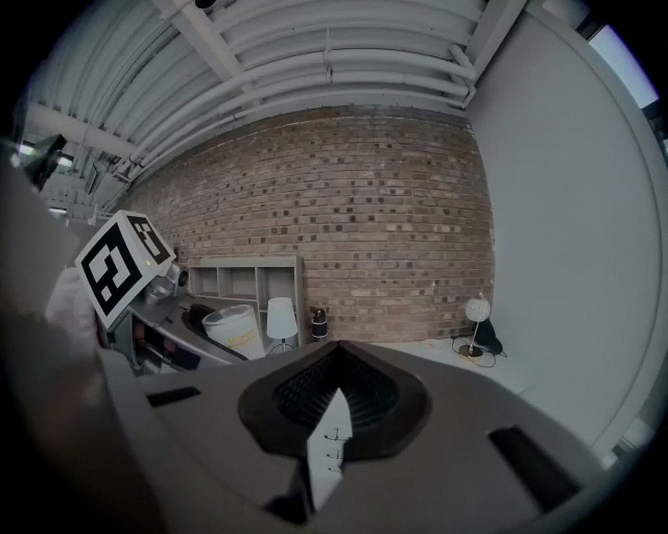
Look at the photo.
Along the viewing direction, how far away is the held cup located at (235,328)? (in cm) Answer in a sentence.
The depth is 12.7cm.
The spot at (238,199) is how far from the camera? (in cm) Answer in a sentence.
I'd estimate 102.3cm.
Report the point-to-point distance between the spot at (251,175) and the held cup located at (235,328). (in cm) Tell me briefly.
Straight line: 127.8cm.
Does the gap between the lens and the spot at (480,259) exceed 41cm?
yes
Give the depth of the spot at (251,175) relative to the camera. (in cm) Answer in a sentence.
It's 100.3cm away.
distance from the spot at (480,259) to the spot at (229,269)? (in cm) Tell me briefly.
176.4cm or so.
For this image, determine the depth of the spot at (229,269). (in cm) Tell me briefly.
Estimated at 99.9cm.
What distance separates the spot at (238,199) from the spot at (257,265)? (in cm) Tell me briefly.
Best guess: 58.5cm.
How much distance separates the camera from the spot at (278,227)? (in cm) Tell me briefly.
Roughly 100.1cm.
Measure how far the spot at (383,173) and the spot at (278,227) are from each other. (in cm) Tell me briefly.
Around 77.7cm, point to point.
